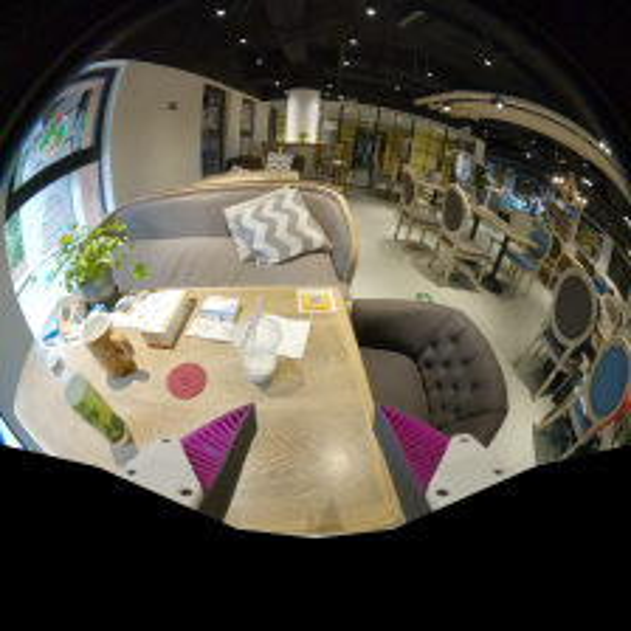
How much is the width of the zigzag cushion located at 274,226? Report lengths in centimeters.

approx. 42.9 centimeters

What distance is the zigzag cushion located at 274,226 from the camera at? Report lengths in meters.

approx. 1.200 meters

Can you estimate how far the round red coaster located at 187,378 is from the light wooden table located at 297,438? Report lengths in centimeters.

approx. 24.7 centimeters

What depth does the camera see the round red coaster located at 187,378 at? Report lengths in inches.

approx. 17.1 inches

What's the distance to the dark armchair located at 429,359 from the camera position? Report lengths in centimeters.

approx. 79.3 centimeters

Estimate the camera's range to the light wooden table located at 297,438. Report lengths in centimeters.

approx. 37.2 centimeters

